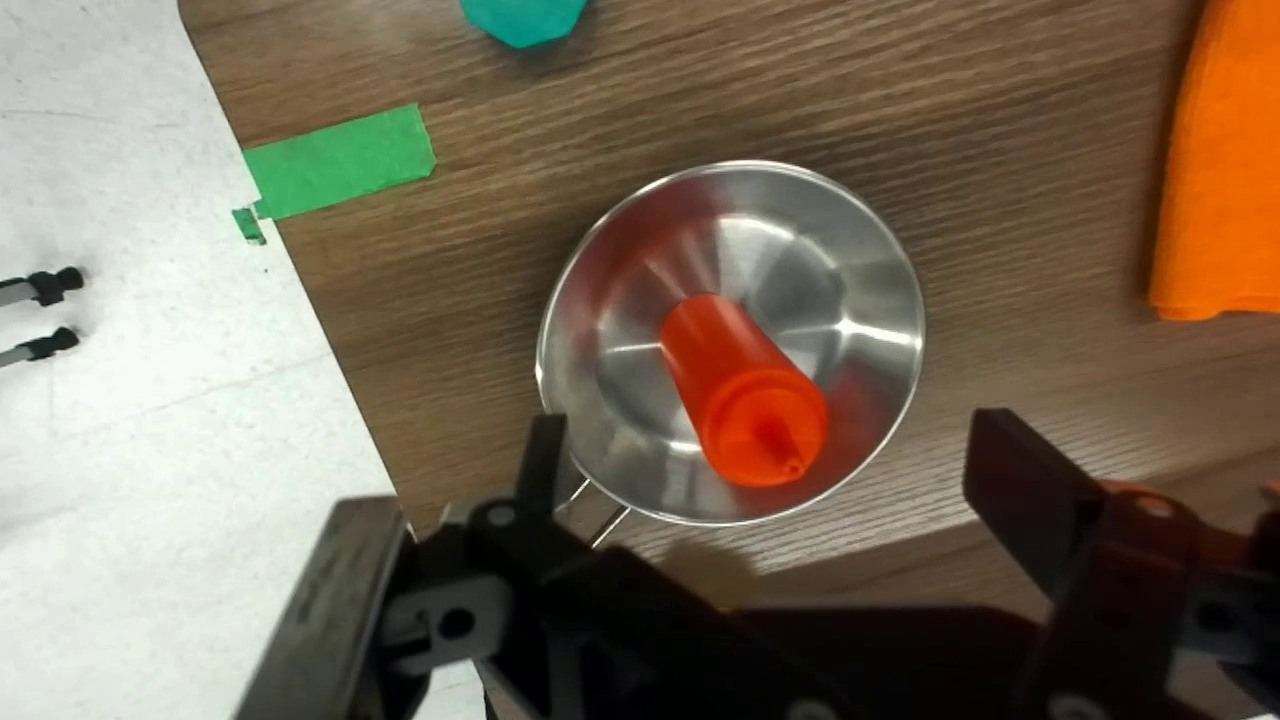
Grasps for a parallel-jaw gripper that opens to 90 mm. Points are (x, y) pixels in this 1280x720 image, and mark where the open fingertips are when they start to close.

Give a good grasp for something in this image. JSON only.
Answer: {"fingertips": [[655, 415], [843, 353]]}

